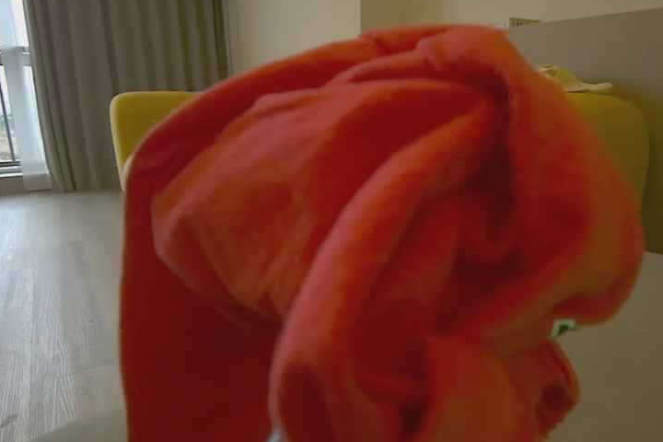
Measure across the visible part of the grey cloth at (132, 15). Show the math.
Physical span ~ 117.6 cm
Edges: (30, 29), (220, 3)
Span in pixels = sqrt((220 - 30)**2 + (29 - 3)**2) = 192 px
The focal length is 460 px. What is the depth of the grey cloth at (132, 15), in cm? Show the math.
Depth = focal length * physical span / span in pixels = 460 * 117.6 / 192 = 281.8 cm
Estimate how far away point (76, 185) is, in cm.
293.0
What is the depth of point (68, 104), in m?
2.837
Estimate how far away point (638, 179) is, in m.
1.056
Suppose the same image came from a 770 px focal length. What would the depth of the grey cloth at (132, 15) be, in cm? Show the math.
Depth = focal length * physical span / span in pixels = 770 * 117.6 / 192 = 471.6 cm
